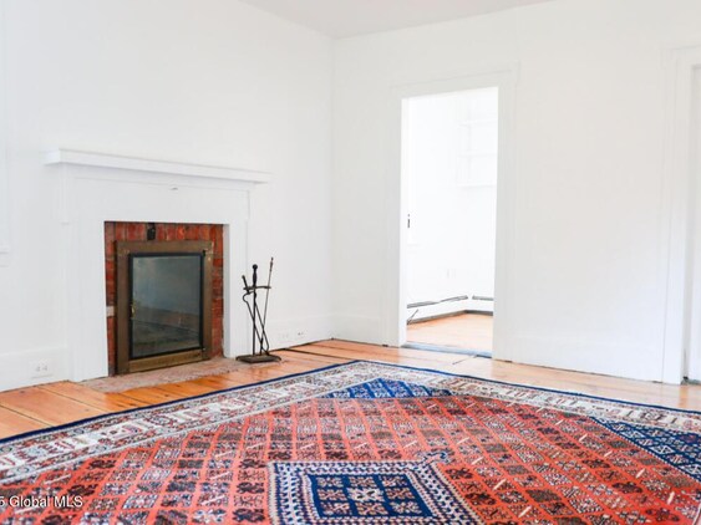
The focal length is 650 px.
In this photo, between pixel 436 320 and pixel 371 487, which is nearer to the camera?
pixel 371 487

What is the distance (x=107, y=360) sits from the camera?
14.2ft

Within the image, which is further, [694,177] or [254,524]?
[694,177]

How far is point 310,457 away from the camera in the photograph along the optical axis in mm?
2856

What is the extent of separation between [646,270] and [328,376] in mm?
2375

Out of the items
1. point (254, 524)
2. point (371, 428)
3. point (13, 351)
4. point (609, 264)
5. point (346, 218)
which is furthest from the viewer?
point (346, 218)

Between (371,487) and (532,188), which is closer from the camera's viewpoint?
(371,487)

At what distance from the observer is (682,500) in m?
2.44

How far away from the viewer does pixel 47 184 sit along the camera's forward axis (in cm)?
406

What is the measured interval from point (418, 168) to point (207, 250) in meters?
3.27

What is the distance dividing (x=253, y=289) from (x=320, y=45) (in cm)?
242

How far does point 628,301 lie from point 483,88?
2022 mm

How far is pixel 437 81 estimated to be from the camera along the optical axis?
5.47 metres

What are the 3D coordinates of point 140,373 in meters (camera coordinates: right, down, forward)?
(-1.44, 0.76, 4.43)

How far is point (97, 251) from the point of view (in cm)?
425

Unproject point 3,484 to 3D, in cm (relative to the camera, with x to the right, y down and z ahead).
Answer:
(-134, 86, 251)

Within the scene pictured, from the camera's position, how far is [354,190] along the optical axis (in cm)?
600

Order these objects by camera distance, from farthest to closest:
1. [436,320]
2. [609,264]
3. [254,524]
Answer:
1. [436,320]
2. [609,264]
3. [254,524]

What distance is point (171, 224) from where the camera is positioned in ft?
15.5

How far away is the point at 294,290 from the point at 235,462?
302cm

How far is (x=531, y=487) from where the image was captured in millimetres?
2536

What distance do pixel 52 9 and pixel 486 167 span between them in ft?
17.2

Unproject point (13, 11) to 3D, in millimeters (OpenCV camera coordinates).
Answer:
(-2006, -1492, 3865)
